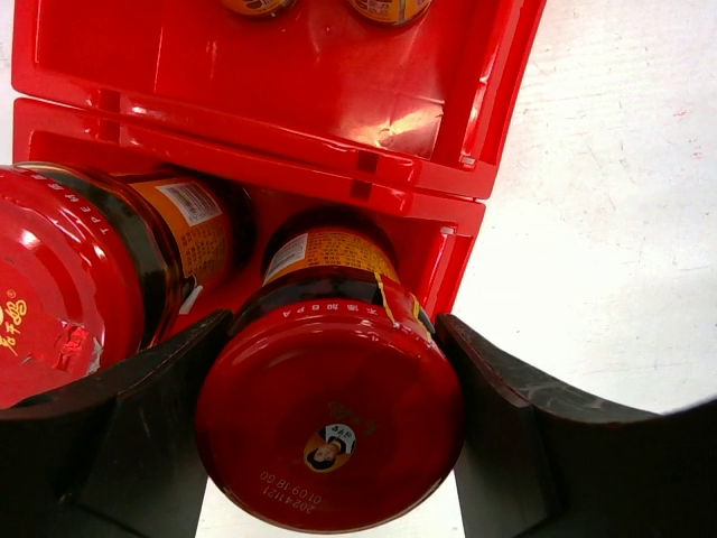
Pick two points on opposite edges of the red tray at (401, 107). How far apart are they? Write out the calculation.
Actual size ≈ 17.4 cm
Edge pixels: (46, 99), (514, 99)
Size in the image = 514 - 46 = 468 px
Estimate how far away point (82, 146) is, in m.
0.15
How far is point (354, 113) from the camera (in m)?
0.21
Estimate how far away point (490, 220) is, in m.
0.23
